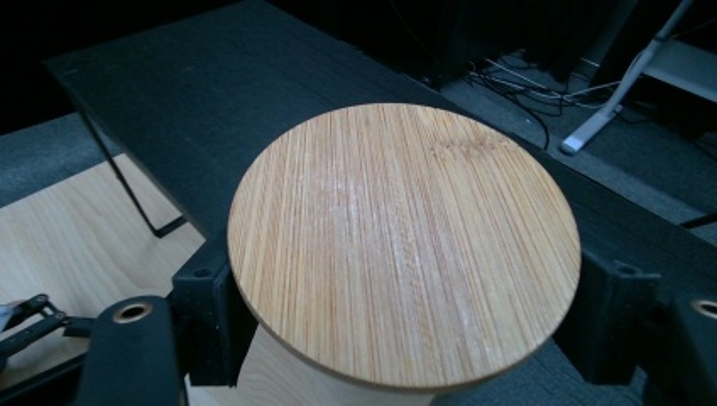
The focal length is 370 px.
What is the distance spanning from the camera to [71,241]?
0.464 m

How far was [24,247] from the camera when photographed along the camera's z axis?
0.452m

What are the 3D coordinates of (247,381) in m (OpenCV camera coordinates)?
(-0.116, 0.189, 0.386)

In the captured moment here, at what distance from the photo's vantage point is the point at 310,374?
396mm

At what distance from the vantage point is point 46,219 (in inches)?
18.97

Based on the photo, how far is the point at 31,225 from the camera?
0.472 m

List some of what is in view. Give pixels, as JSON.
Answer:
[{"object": "lid", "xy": [405, 246]}]

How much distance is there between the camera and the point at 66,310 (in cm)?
41.1

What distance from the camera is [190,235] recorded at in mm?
489

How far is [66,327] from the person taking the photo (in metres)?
0.386
